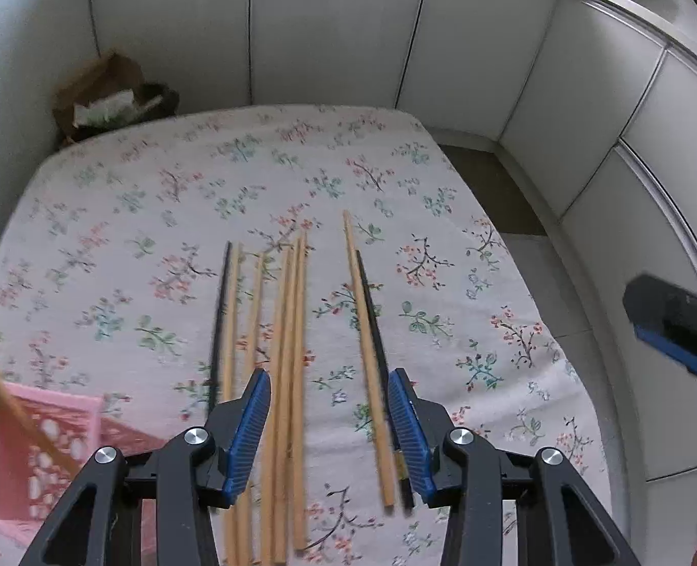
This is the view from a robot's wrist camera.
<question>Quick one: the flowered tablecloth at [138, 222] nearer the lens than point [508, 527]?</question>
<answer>nope</answer>
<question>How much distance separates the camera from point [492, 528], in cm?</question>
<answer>4.3 cm</answer>
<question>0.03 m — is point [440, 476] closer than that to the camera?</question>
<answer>nope</answer>
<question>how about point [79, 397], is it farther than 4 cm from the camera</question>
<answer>yep</answer>
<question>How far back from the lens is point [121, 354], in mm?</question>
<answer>184 mm</answer>
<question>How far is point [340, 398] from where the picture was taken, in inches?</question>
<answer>7.9 in</answer>
